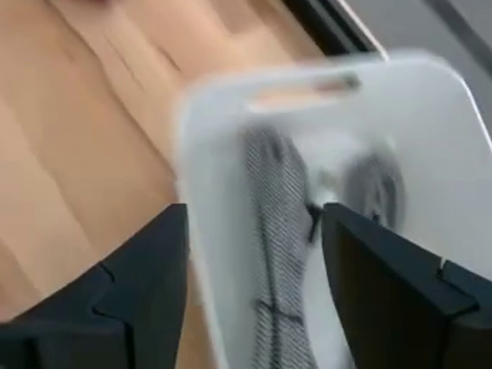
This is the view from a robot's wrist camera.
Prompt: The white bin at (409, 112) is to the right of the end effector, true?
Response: yes

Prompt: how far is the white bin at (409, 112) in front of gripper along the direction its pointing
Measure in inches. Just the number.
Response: 5.3

